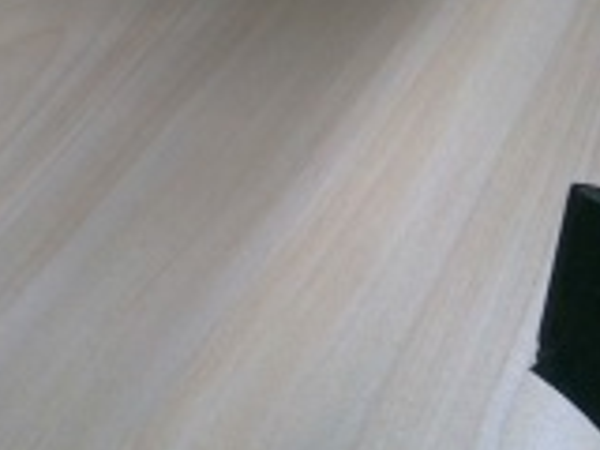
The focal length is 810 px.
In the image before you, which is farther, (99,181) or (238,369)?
(99,181)

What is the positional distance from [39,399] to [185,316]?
0.040m

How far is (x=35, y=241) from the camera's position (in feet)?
0.654

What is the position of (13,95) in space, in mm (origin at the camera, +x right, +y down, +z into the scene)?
(-82, -37, 224)

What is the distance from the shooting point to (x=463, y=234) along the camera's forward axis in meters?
0.226

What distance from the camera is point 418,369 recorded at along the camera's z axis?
0.203 meters

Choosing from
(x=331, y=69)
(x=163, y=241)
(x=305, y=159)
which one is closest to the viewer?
(x=163, y=241)

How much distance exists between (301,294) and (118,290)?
4.5cm

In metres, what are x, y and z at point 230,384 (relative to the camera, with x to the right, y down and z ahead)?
(-0.016, 0.036, 0.190)

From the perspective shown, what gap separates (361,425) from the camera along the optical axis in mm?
192

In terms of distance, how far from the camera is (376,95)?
9.81 inches

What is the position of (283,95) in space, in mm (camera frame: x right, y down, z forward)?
(-5, -38, 242)

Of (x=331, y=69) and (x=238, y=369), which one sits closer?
(x=238, y=369)

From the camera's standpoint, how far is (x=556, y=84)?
26.4 cm

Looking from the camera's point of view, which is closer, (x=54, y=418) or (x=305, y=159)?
(x=54, y=418)

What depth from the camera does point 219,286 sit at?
0.667ft

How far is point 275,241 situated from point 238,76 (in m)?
0.058

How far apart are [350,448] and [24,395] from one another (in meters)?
0.073

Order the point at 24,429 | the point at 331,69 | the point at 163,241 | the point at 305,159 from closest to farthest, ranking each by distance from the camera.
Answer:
1. the point at 24,429
2. the point at 163,241
3. the point at 305,159
4. the point at 331,69

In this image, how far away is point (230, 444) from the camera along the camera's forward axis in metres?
0.183

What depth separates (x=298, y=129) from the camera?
0.775ft

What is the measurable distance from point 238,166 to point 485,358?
7.6 centimetres
